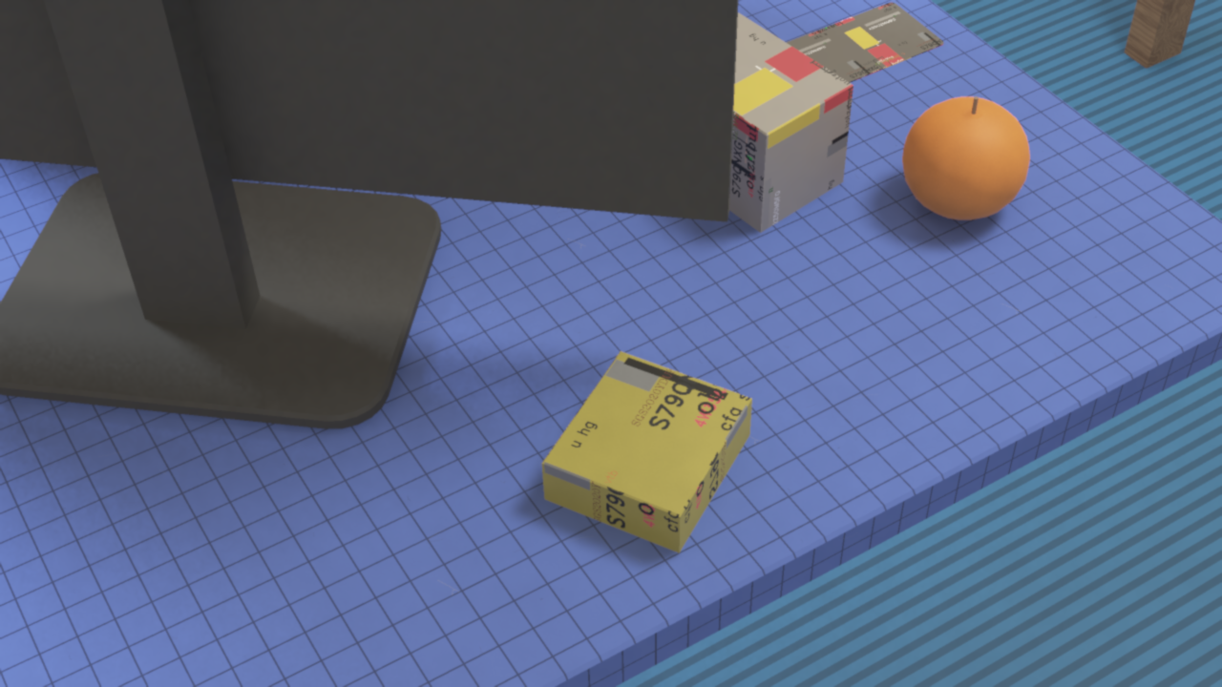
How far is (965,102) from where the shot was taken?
893 mm

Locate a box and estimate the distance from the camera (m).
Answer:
[647,450], 0.771 m

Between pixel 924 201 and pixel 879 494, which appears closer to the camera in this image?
pixel 879 494

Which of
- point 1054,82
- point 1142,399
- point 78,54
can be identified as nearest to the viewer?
point 78,54

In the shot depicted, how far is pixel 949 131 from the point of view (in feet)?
2.888

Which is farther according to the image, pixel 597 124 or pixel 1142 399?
pixel 1142 399

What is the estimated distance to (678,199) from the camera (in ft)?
2.571

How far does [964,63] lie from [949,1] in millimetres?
1436

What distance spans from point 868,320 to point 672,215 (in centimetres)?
13.9

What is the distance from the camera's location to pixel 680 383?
2.625 feet

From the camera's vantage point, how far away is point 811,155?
0.905 metres

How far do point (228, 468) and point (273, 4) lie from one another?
0.226m

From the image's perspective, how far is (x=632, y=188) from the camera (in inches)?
30.82

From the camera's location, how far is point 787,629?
5.412 feet

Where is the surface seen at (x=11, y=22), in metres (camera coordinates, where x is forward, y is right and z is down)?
(0.767, -0.279, -0.149)

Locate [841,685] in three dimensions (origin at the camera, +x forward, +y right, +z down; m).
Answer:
(1.603, 0.224, 0.333)

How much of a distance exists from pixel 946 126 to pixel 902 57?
15.4 centimetres

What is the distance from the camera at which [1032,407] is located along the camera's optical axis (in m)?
0.823
